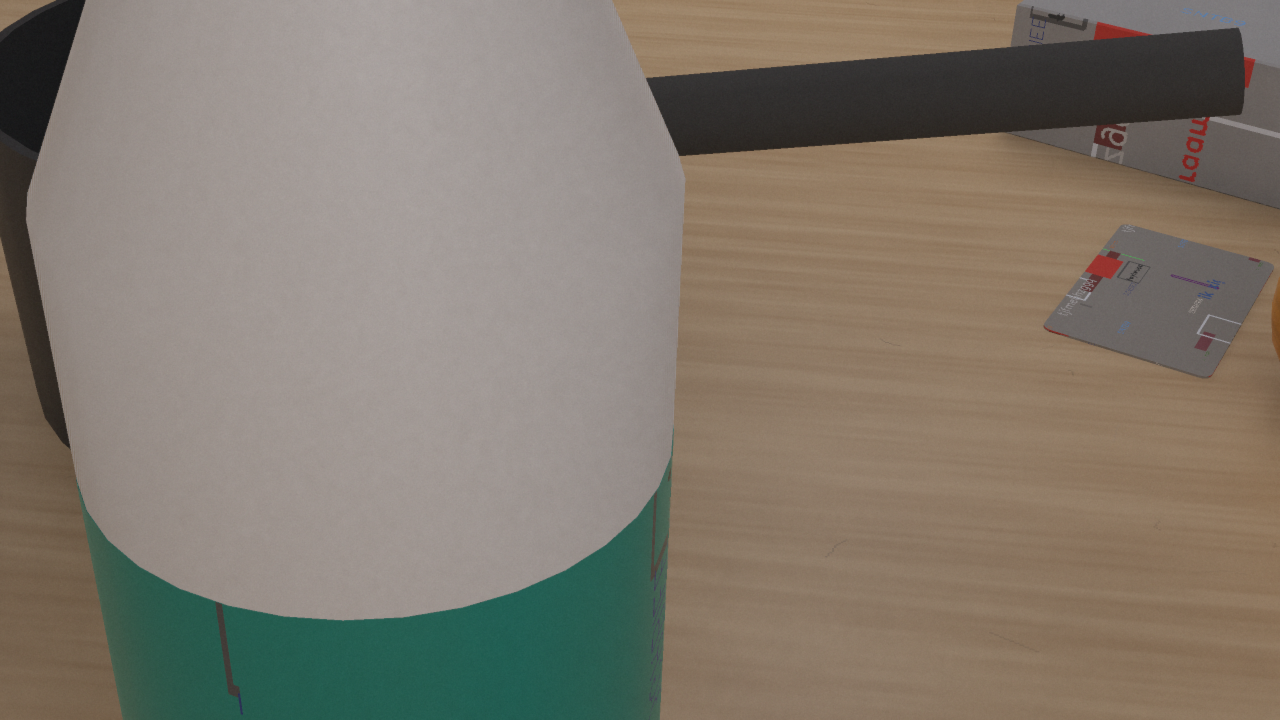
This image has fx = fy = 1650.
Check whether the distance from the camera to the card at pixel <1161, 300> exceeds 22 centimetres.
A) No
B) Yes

B) Yes

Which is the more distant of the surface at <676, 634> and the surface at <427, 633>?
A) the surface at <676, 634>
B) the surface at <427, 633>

A) the surface at <676, 634>

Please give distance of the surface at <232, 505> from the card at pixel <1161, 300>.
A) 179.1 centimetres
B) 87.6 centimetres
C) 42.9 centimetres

C) 42.9 centimetres

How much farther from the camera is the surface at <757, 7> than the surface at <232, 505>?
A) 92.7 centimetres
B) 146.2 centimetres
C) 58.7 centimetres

C) 58.7 centimetres

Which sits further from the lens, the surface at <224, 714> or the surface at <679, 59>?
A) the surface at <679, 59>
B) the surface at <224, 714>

A) the surface at <679, 59>

